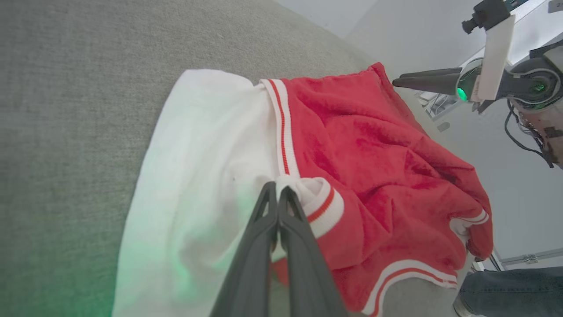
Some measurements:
- What distance is there between the surface at column 472, row 284 and the surface at column 57, row 171?
- 1249 mm.
- From the camera, how far is the surface at column 299, row 238?
- 70 mm.
- What's the camera depth reading for the surface at column 210, row 28?
- 164 mm.
- Can you tell how far the surface at column 472, row 284 is from the camera?
- 823 mm.
- How far off is the surface at column 72, row 19 from whoever took this picture?
- 109 mm.
- Please compare the surface at column 194, row 46 and the surface at column 496, row 293 and say which is nearer to the camera.
- The surface at column 194, row 46.
